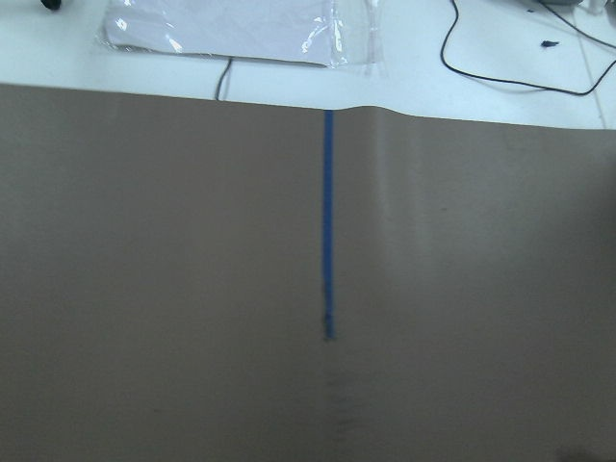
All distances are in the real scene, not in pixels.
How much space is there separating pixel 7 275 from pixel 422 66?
592 mm

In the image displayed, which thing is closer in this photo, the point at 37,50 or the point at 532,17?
the point at 37,50

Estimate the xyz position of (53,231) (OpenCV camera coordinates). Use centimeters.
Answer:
(-24.6, -0.2, 43.2)

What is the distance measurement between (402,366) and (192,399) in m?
0.18

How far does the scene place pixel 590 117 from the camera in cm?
64.5

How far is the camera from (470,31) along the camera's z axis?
0.70m

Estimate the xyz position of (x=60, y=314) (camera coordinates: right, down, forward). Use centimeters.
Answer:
(-22.3, 7.2, 40.1)

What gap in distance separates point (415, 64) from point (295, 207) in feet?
1.18

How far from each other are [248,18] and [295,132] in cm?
28.9

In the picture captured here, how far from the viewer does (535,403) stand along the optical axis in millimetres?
388

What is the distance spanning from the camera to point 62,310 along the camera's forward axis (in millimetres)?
403

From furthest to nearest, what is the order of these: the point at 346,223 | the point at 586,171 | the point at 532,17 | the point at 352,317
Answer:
the point at 532,17
the point at 586,171
the point at 346,223
the point at 352,317

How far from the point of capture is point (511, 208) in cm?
46.5

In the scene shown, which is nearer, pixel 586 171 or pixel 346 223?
pixel 346 223

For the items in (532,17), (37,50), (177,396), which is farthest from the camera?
(532,17)

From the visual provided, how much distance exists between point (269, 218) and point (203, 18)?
39.1 centimetres

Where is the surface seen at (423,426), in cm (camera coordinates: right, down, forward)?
(9.6, 16.3, 37.7)

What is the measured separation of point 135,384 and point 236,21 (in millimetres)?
532

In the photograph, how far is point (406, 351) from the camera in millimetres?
402

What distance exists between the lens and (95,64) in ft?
2.04

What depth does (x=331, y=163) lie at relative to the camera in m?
0.48

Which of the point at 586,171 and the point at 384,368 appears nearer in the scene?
the point at 384,368

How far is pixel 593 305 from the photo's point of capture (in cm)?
42.7
